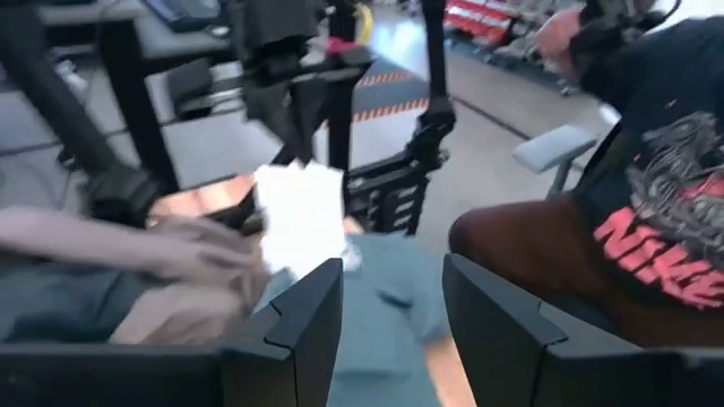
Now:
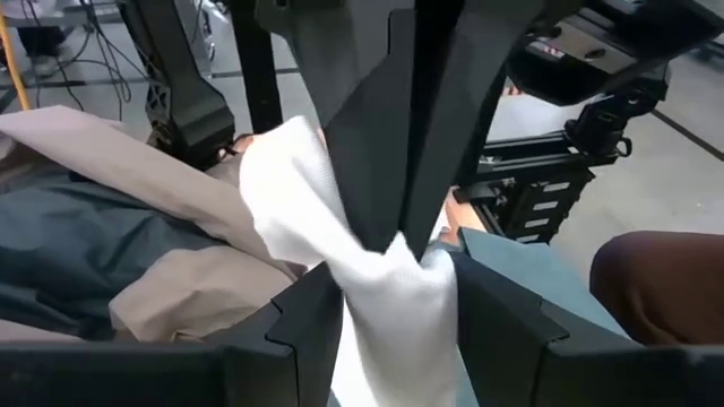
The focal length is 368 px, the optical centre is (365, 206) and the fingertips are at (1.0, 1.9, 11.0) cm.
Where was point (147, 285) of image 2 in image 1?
[134, 318]
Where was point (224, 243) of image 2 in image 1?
[178, 281]
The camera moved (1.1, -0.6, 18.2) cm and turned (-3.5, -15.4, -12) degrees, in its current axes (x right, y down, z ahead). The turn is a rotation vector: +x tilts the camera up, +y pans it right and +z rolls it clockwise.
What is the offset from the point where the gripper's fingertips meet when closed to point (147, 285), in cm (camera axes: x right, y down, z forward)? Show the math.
In image 1: (134, 318)
Lens distortion: small
With the camera's turn undone = (134, 318) rotated by (3.5, 15.4, 12) degrees = (243, 248)
Shift in x = 243 - 147 = 96 px
Pixels from centre = 243 - 365 = -122 px
Depth = (focal length * move right - pixels from centre * move ahead) / shift = (368 * 1.1 - (-122) * 18.2) / 96 = (404.8 - (-2220.4)) / 96 = 2625.2 / 96 = 27.3 cm
Right of the camera = (x - centre x) * depth / focal length = (147 - 365) * 27.3 / 368 = -16.2 cm
Down from the camera = (y - centre y) * depth / focal length = (285 - 206) * 27.3 / 368 = 5.9 cm
From the fingertips = (right, down, depth) - fingertips = (-16.2, 5.9, 27.3) - (1.0, 1.9, 11.0) = (-17.2, 4.0, 16.3) cm
Would closing now pinch that exact spot? no
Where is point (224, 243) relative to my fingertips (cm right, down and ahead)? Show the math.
In image 1: (178, 281)
Lens distortion: small
With the camera's turn undone = (178, 281) rotated by (3.5, 15.4, 12) degrees = (282, 225)
Shift in x = 282 - 224 = 58 px
Pixels from centre = 282 - 365 = -83 px
Depth = (focal length * move right - pixels from centre * move ahead) / shift = (368 * 1.1 - (-83) * 18.2) / 58 = (404.8 - (-1510.6)) / 58 = 1915.4 / 58 = 33.0 cm
Right of the camera = (x - centre x) * depth / focal length = (224 - 365) * 33.0 / 368 = -12.6 cm
Down from the camera = (y - centre y) * depth / focal length = (243 - 206) * 33.0 / 368 = 3.3 cm
From the fingertips = (right, down, depth) - fingertips = (-12.6, 3.3, 33.0) - (1.0, 1.9, 11.0) = (-13.6, 1.4, 22.0) cm
Would closing now pinch that exact spot? no
